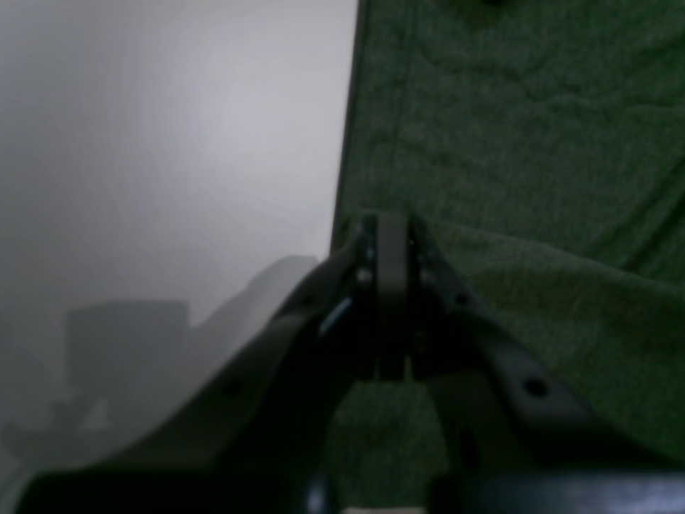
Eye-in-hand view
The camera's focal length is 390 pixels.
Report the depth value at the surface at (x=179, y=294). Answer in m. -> around 0.175m
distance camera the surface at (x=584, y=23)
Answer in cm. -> around 17.1cm
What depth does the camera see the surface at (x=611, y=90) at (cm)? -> around 17.4cm
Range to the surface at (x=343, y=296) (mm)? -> around 89mm
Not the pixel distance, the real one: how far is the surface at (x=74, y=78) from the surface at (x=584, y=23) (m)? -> around 0.223m
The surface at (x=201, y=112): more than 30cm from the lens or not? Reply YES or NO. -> NO
